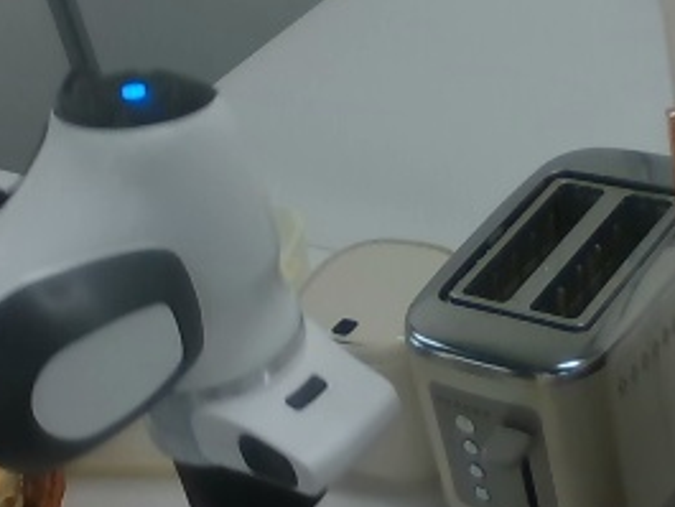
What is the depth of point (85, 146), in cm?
62.8
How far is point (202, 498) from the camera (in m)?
0.747
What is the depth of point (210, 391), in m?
0.691
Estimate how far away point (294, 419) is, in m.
0.686
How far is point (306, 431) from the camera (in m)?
0.682
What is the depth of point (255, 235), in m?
0.672
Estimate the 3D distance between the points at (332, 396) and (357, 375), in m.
0.017
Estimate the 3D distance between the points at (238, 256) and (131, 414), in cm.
8.2
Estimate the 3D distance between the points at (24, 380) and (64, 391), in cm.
1.8
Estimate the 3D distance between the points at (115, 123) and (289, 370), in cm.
14.7
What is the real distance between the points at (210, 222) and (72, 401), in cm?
9.4
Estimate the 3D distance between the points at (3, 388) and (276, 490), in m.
0.178
